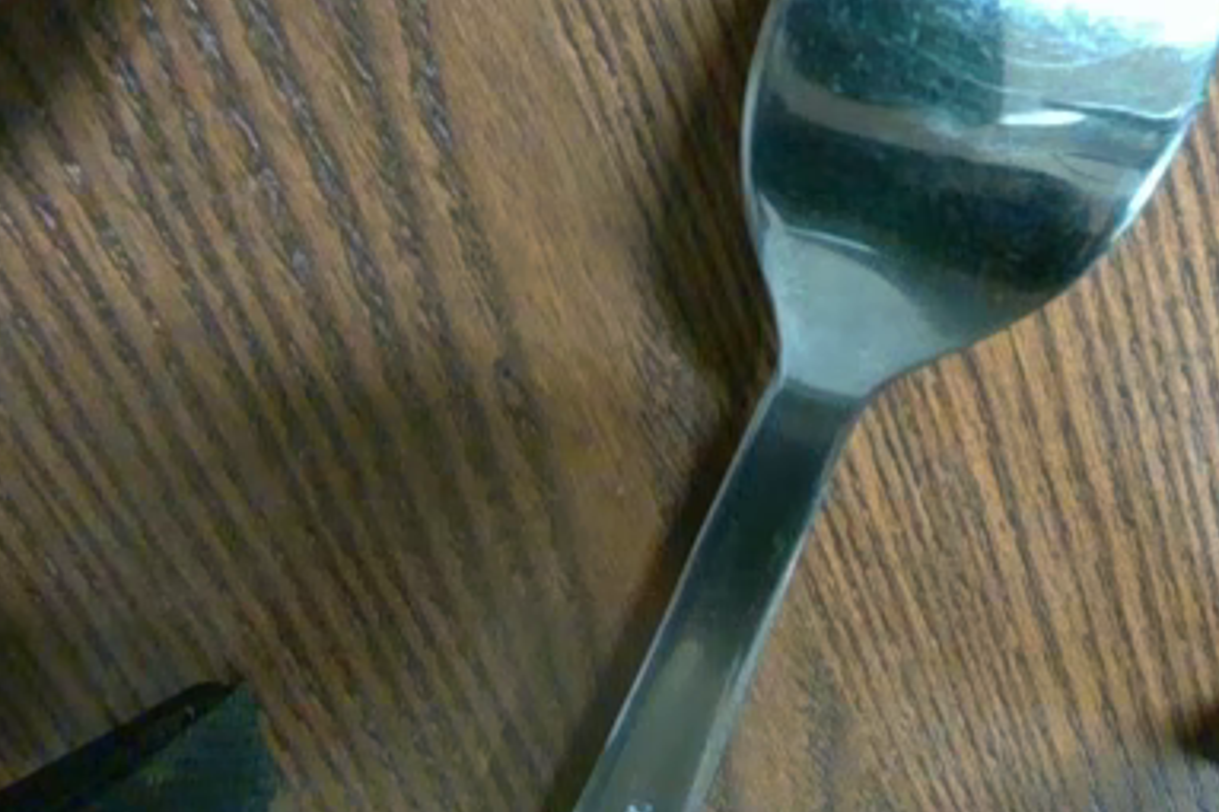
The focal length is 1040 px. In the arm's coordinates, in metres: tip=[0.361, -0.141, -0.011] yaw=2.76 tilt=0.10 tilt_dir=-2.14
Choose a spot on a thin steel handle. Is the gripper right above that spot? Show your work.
Thin steel handle: at (669, 740)
Going straight down, the gripper lands at: (745, 719)
Offset right in the picture ≈ -0.006 m
Offset up in the picture ≈ -0.003 m
Picture right, in the arm's axes = (cos(yaw), sin(yaw)) = (cos(2.76), sin(2.76)) = (-0.928, 0.372)
Picture up, in the arm's axes = (-sin(yaw), cos(yaw)) = (-0.372, -0.928)
Move = offset right × picture right + offset up × picture up = -0.006 × (-0.928, 0.372) + (-0.003) × (-0.372, -0.928) = (0.007, 0.001) m
New position = tip + move = (0.361, -0.141) + (0.007, 0.001) = (0.368, -0.140) m
Length of the move = √(0.007² + 0.001²) = 0.007 m
Lined up (within 0.02 m)? 0.007 < 0.02, so yes
